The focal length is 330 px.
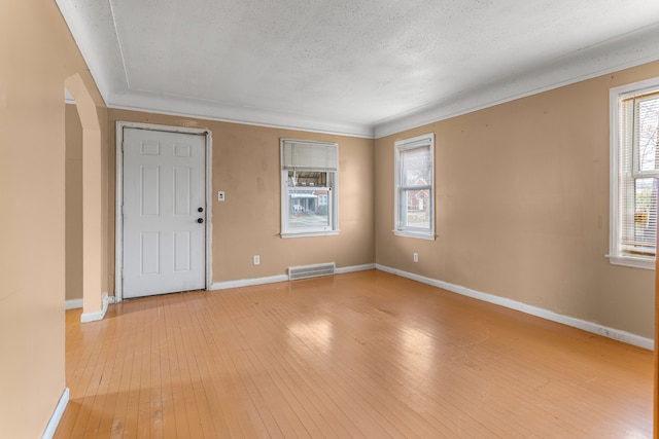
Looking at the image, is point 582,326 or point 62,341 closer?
point 62,341

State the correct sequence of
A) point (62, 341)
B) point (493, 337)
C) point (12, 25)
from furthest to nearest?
point (493, 337), point (62, 341), point (12, 25)

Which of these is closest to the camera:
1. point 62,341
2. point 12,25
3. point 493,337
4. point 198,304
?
point 12,25

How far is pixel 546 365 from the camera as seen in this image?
245cm

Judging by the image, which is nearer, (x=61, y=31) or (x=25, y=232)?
(x=25, y=232)

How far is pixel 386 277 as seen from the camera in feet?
17.4

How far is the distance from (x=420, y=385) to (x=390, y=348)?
573 millimetres

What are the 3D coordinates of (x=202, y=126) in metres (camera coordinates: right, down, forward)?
(-1.74, -1.27, 4.46)

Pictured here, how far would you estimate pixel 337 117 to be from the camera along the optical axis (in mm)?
5141

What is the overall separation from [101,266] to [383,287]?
346cm

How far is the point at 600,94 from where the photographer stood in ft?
9.71

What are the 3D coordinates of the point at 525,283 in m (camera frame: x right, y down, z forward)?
(2.17, 0.71, 3.60)

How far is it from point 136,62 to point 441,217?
403cm

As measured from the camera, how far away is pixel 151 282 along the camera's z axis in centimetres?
422

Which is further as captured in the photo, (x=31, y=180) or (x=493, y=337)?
(x=493, y=337)

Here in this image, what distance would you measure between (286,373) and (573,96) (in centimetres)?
362

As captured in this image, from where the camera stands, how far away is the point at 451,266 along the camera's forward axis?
4.47 m

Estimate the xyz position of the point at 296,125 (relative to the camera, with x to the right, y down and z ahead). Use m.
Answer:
(-0.53, -1.47, 5.12)

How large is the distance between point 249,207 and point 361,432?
3584mm

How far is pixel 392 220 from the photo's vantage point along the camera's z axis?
5508mm

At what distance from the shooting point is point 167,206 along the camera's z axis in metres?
4.28

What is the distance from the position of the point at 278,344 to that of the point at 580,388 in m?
2.21

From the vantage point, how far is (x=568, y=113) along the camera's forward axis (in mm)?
3186
